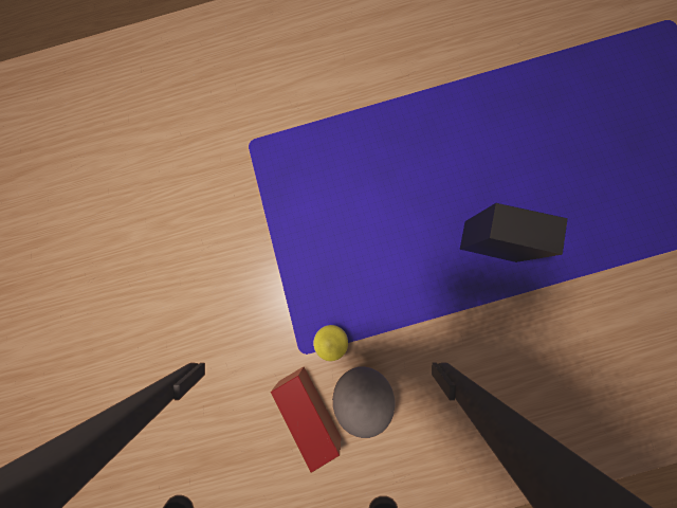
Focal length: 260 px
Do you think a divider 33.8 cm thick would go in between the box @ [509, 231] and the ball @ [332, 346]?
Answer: No.
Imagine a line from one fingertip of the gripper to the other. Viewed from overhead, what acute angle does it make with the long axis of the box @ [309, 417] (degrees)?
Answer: 60
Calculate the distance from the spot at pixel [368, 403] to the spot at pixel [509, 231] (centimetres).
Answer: 21.7
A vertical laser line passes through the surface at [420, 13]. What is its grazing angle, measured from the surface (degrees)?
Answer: 90
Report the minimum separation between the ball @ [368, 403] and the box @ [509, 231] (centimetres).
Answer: 17.7
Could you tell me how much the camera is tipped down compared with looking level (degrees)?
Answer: 82
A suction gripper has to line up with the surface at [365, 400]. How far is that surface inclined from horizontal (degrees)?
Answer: 22
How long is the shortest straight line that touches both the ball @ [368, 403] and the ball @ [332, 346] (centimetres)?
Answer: 1.5
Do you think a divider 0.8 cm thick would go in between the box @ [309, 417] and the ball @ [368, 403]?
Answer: Yes.
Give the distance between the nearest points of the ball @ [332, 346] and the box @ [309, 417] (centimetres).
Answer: 2.7
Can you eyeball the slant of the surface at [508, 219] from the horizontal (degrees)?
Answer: 0
